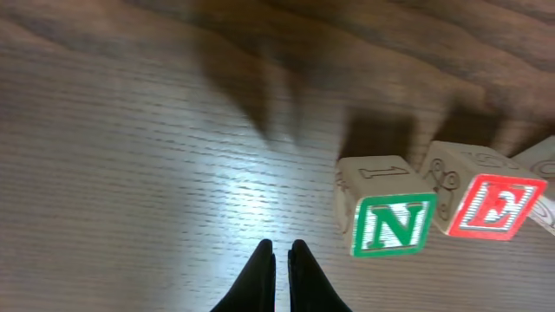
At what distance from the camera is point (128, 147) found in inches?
4.55

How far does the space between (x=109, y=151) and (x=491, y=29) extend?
157 mm

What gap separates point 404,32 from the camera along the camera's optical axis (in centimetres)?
10.4

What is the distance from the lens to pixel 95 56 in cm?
9.9

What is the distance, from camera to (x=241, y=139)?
118mm

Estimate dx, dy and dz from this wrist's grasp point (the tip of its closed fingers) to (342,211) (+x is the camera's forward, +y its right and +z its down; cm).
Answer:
(2.2, 2.7, -1.0)

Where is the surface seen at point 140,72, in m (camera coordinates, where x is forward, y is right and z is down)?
(0.103, -0.051, -0.031)

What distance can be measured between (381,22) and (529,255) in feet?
0.55

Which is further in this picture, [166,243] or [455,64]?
[166,243]

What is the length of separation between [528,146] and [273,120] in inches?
4.73

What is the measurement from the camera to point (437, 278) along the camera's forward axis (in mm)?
168

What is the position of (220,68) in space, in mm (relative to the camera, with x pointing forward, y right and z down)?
(104, -22, -32)

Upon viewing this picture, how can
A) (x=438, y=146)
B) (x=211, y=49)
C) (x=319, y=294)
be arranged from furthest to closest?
(x=438, y=146) → (x=211, y=49) → (x=319, y=294)

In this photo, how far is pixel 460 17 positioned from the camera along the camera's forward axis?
0.337ft

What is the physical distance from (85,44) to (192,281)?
0.12m

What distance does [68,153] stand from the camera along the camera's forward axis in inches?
4.51

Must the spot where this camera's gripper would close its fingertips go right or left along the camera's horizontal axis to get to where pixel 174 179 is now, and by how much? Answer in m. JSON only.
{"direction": "left", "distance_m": 0.045}

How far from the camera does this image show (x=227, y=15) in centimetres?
9.7

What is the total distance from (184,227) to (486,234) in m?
0.13

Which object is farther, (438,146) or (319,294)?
(438,146)

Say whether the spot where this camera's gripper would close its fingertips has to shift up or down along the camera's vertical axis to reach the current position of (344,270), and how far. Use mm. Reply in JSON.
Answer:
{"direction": "down", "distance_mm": 31}

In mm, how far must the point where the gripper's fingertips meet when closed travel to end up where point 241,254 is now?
58

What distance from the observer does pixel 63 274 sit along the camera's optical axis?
5.65 inches

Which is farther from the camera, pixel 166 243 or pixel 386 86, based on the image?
pixel 166 243

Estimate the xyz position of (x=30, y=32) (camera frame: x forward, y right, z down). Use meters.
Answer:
(0.094, -0.084, -0.042)

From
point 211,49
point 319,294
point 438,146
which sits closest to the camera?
point 319,294
